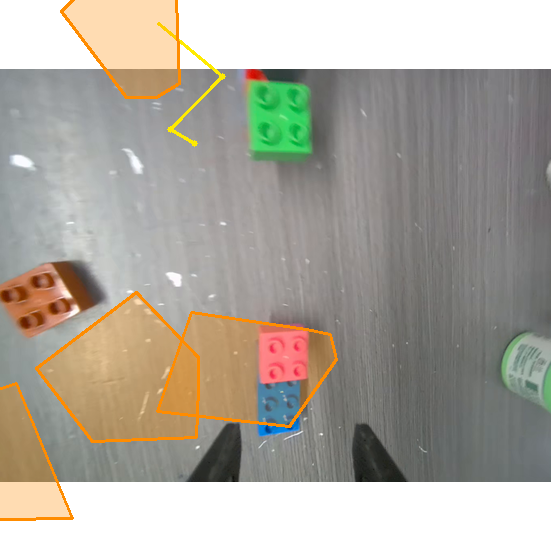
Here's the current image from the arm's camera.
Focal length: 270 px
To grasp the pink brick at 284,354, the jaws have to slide left.
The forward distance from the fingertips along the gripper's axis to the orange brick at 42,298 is 71 millimetres.
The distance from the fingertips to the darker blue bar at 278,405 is 104 millimetres.
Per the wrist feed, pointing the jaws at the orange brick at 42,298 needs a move up.
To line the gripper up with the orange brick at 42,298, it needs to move 153 millimetres left.
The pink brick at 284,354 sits 176 millimetres from the camera.
